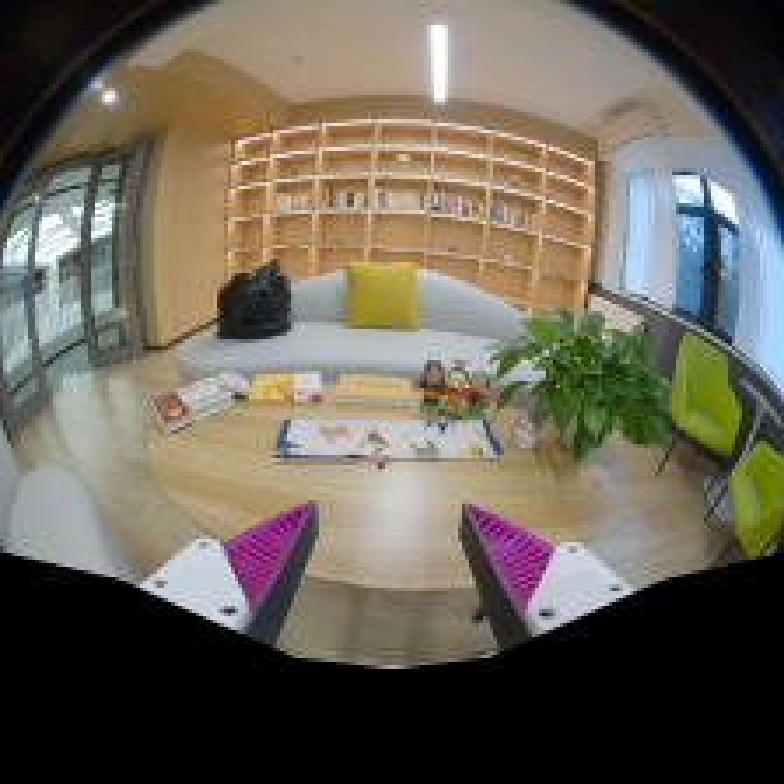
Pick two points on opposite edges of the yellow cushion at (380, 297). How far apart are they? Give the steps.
Real span ≈ 35.9 cm
Edges: (348, 297), (414, 297)
Span in pixels = 414 - 348 = 66 px
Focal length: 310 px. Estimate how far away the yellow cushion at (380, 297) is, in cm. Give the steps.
Depth = focal length × real span / span in pixels = 310 × 35.9 / 66 = 168.6 cm
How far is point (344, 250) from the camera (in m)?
2.894
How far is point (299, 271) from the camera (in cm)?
302.6
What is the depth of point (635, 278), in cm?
206.3
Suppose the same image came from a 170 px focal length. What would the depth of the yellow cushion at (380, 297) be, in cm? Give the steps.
Depth = focal length × real span / span in pixels = 170 × 35.9 / 66 = 92.5 cm
